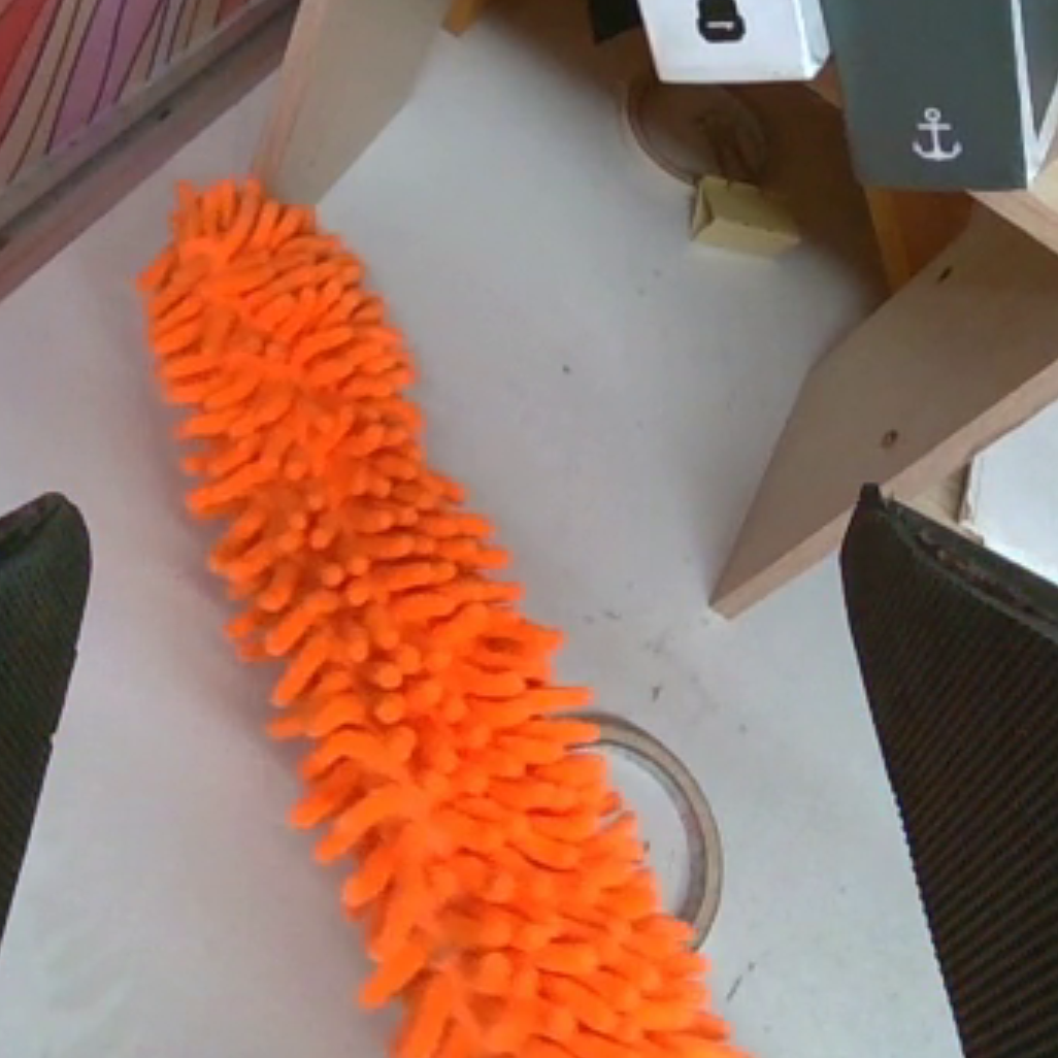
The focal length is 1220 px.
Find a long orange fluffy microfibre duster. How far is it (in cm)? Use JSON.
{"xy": [542, 972], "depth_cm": 31.4}
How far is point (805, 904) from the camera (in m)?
0.47
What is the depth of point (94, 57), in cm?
55.1
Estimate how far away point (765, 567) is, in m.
0.48
